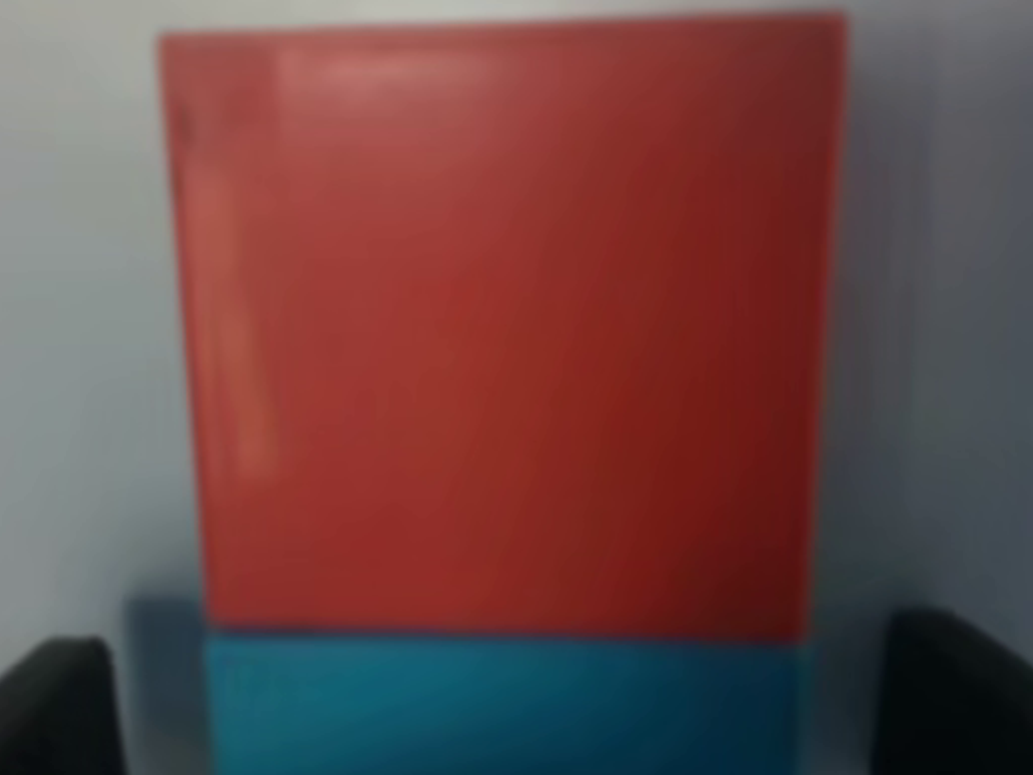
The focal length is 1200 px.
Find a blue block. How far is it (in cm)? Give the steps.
Location: (503, 749)
Edges: (213, 745), (795, 745)
Size in pixels = 795 - 213 = 582 px
Actual size ≈ 4.6 cm
Distance from the camera = focal length × actual size / size in pixels = 1200 × 4.6 / 582 = 9.5 cm
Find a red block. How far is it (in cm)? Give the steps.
Location: (503, 315)
Edges: (187, 328), (821, 328)
Size in pixels = 821 - 187 = 634 px
Actual size ≈ 4.5 cm
Distance from the camera = focal length × actual size / size in pixels = 1200 × 4.5 / 634 = 8.5 cm
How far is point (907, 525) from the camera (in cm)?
11.5
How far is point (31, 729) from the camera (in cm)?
9.8
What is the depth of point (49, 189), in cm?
11.0
